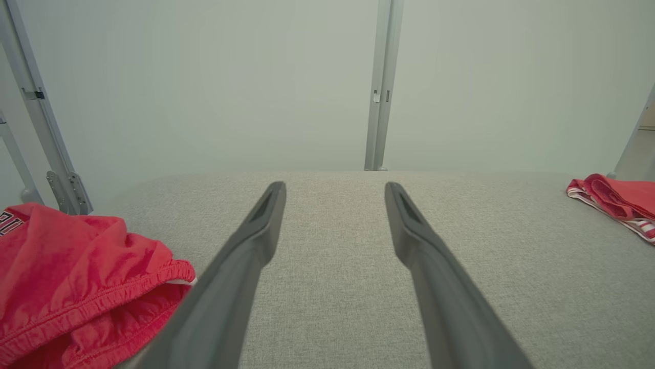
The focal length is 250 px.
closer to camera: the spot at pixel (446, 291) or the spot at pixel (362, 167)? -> spot at pixel (446, 291)
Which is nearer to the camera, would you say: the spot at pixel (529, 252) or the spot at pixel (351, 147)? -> spot at pixel (529, 252)
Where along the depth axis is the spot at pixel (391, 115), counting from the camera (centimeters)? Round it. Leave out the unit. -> 82
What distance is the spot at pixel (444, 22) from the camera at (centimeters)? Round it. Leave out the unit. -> 72
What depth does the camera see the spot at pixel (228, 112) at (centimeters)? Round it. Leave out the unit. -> 77
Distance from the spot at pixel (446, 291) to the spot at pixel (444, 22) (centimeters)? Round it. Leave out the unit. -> 87
